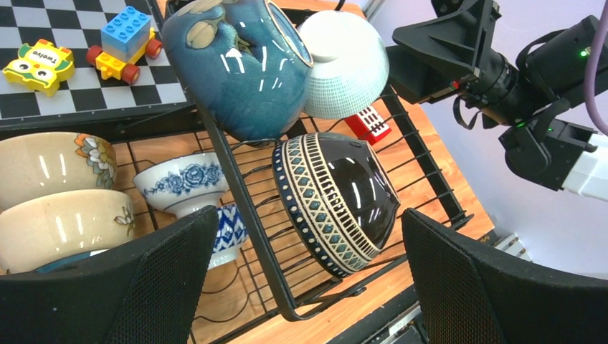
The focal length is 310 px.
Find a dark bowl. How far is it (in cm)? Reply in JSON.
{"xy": [336, 190], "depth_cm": 19.0}
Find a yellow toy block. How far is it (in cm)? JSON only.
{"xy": [43, 66], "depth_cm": 38.7}
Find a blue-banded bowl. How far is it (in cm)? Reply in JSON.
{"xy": [182, 185], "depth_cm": 33.1}
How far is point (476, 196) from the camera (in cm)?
79.7
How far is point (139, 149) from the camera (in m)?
0.42
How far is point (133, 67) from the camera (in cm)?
43.6
